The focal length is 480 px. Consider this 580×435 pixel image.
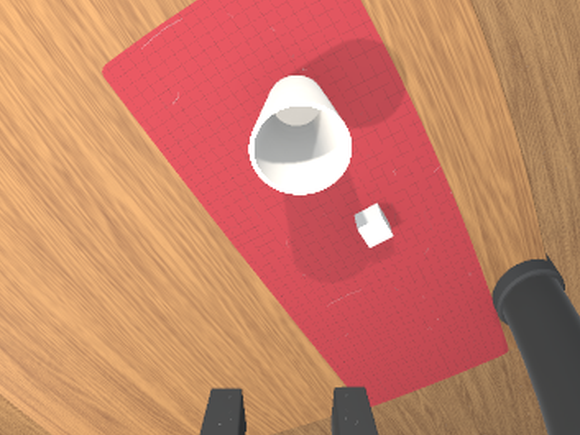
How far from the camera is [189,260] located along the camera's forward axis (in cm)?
49.4

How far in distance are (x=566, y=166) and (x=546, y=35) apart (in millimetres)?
378

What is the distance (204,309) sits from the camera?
53.1 centimetres

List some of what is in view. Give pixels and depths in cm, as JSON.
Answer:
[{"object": "cup", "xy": [299, 138], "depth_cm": 39.3}, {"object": "block", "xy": [373, 225], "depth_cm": 44.2}]

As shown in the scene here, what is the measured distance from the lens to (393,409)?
67.59 inches

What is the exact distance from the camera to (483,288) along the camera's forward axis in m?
0.52

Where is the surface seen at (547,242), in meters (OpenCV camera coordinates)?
(0.777, 0.062, 1.305)

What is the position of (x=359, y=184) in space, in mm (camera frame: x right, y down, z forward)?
(65, -31, 448)

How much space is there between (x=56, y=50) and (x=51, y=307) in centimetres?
31.4

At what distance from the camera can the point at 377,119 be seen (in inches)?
16.26

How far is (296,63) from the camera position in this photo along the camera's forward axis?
386 millimetres

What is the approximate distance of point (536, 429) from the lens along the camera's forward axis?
1.87 metres

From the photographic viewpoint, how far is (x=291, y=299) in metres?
0.52

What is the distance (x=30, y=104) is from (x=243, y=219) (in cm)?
23.6
